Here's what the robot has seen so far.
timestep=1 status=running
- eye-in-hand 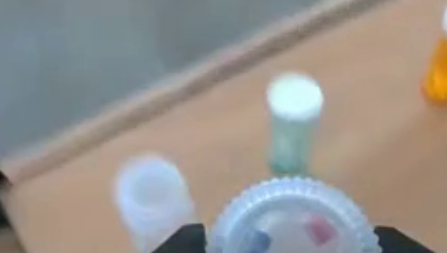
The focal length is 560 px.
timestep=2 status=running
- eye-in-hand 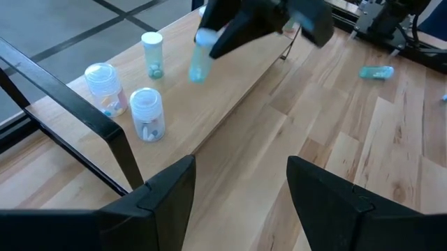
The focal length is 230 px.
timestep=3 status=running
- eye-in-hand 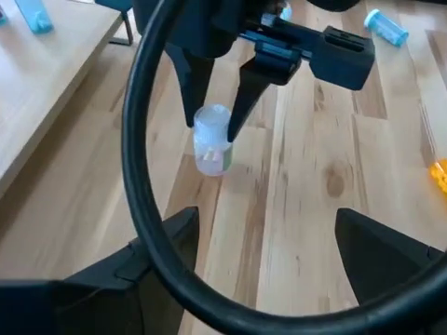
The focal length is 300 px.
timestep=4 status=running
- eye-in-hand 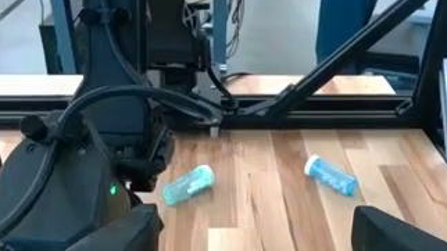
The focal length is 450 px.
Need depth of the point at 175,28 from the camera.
0.58 meters.
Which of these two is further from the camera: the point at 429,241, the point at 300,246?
The point at 300,246.
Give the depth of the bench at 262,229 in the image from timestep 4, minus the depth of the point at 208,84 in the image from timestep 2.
0.15 meters.
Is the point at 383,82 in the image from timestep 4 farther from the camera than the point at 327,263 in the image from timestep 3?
Yep.
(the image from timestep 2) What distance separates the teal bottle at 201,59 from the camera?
0.25 meters.
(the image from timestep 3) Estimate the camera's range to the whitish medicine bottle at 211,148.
0.25 meters.
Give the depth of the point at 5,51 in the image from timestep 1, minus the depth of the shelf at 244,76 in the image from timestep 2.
1.23 meters.
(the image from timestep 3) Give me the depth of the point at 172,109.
0.34 meters.
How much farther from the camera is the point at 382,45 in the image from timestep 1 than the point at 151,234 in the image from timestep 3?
0.30 meters.
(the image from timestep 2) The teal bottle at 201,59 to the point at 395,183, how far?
0.34 meters.
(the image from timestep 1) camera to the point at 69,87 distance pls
1.51 meters.
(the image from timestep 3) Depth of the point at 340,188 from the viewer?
0.28 meters.
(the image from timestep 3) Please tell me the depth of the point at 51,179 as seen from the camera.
0.28 meters.
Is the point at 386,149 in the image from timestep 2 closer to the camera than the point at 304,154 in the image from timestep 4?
Yep.
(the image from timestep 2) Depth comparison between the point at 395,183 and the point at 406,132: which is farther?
The point at 406,132.
